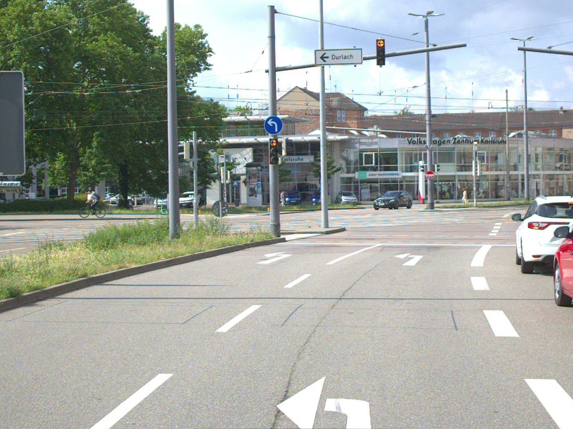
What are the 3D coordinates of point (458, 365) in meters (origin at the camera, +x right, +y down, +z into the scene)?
(1.51, 1.32, 10.80)

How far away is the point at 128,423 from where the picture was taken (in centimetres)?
799

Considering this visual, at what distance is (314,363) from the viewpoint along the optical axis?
427 inches

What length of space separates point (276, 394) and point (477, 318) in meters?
5.92

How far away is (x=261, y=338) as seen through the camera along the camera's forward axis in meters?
12.5

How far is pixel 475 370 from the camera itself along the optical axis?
10485 millimetres

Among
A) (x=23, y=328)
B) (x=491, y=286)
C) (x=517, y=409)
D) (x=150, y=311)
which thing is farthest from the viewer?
(x=491, y=286)

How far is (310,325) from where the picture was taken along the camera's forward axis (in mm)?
13585

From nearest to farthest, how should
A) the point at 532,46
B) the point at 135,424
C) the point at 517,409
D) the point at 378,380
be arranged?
the point at 135,424
the point at 517,409
the point at 378,380
the point at 532,46

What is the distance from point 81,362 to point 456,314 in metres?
5.88

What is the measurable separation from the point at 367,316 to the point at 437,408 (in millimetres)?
5928

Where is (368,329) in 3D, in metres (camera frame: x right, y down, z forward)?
(0.89, 1.24, 13.31)

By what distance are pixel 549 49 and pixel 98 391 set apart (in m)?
31.0

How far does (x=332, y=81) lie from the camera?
4585 cm

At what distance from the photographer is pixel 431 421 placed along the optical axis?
8.14 m

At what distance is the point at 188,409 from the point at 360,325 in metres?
5.33

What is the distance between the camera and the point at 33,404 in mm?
8677

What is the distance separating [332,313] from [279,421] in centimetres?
689

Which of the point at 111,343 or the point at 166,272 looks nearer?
the point at 111,343

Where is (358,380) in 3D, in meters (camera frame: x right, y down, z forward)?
(0.58, 1.34, 10.00)

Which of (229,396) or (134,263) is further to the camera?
(134,263)

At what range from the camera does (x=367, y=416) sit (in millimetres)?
8274

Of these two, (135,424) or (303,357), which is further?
(303,357)
